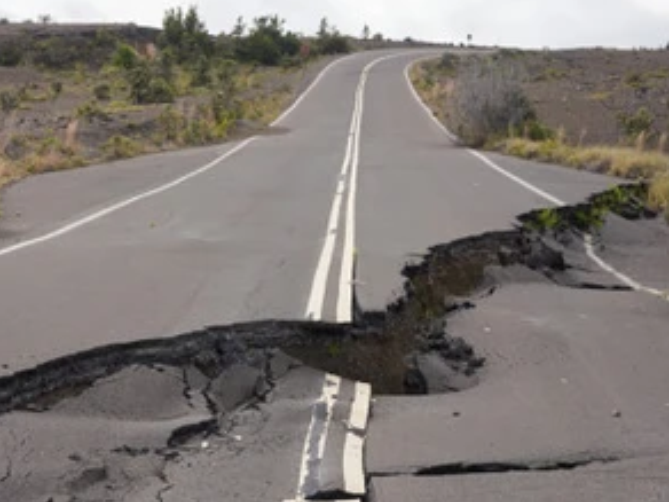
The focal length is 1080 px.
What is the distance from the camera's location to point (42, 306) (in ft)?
28.2

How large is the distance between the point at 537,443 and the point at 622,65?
196 feet

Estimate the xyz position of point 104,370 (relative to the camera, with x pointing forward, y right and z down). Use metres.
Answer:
(7.04, -1.53, 0.79)

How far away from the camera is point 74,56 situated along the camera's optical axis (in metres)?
61.2

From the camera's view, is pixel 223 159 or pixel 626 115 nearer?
pixel 223 159

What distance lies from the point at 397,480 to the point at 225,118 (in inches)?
1206

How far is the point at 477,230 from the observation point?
45.4 ft

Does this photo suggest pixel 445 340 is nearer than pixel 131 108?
Yes

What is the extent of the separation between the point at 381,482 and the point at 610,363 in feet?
10.8

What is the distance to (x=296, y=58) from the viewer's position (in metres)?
76.6

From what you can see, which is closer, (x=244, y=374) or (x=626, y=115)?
(x=244, y=374)

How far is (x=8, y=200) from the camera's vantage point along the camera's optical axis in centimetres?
1702

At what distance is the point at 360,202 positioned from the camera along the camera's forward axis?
55.1 feet

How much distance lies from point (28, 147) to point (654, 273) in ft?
53.0

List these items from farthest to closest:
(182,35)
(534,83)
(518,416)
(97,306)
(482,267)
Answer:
(182,35)
(534,83)
(482,267)
(97,306)
(518,416)

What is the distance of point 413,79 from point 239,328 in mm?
53408

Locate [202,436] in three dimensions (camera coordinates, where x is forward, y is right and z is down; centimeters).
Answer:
(616, -76, 107)

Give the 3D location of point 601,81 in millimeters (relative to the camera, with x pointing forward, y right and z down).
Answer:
(54657, 12989, -8293)

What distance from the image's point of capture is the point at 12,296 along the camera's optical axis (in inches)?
352

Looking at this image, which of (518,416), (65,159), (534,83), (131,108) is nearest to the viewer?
(518,416)

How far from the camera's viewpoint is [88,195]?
17.7 metres

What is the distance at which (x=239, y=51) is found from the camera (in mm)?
75607

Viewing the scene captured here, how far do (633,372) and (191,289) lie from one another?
3.80 m
